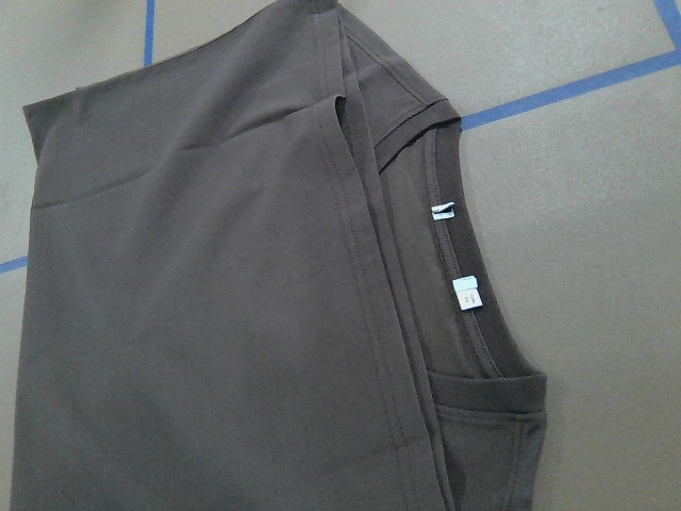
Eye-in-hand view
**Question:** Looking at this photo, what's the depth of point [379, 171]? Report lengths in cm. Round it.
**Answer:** 34 centimetres

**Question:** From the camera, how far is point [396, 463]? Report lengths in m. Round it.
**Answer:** 0.27 metres

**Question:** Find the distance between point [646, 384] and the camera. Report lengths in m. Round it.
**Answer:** 0.24 metres

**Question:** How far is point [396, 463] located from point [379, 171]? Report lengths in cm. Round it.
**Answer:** 18 centimetres

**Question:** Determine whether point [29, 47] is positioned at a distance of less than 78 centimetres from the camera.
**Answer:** yes

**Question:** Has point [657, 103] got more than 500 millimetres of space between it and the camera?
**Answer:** no

